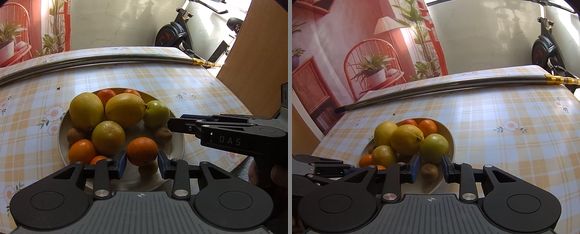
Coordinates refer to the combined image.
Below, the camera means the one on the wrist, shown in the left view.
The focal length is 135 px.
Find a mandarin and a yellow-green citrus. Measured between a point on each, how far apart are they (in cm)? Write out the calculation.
Mandarin: at (142, 151), depth ≈ 13.6 cm
Yellow-green citrus: at (108, 137), depth ≈ 16.0 cm
Offset across the image ≈ 4.3 cm
Depth offset = 16.0 − 13.6 = 2.4 cm
Distance = √(offset across the image² + depth offset²) = √(4.3² + 2.4²) = 4.9 cm
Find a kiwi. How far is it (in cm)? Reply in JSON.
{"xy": [148, 170], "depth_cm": 15.3}
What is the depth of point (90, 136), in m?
0.184
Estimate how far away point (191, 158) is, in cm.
21.5
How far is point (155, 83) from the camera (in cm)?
33.9
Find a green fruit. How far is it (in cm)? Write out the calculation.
Position in the image: (156, 114)
Edge pixels: (152, 128), (161, 102)
Span in the image = √((161 − 152)² + (128 − 102)²) = 28 px
Physical span ≈ 4.6 cm
Distance = focal length × physical span ÷ span in the image = 135 × 4.6 ÷ 28 = 22.2 cm
